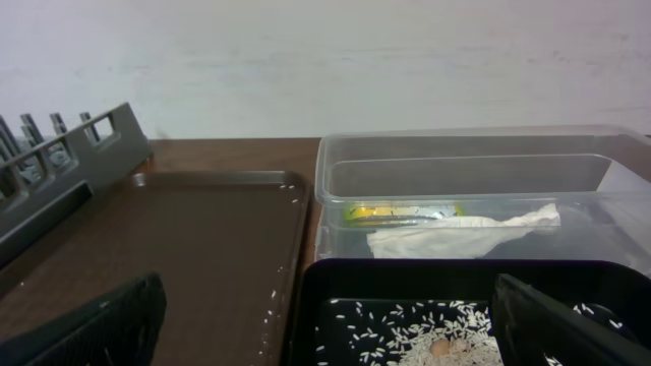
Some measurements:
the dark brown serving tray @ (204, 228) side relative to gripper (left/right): left
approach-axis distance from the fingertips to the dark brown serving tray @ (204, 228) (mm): 265
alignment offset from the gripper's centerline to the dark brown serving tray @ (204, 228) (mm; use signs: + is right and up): -143, -145
